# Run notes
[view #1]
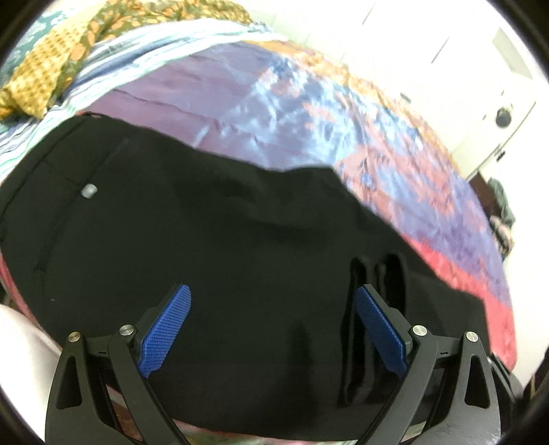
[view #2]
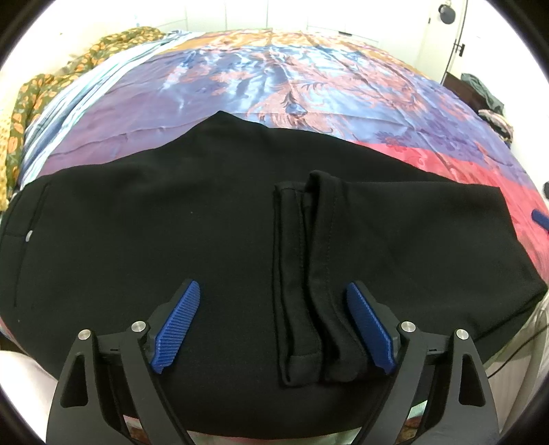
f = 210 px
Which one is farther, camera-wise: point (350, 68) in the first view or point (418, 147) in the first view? Point (350, 68) in the first view
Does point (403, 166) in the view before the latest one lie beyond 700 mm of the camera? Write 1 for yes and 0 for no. 0
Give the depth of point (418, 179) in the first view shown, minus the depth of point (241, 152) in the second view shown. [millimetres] 230 mm
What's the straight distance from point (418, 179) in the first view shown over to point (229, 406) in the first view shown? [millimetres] 523 mm
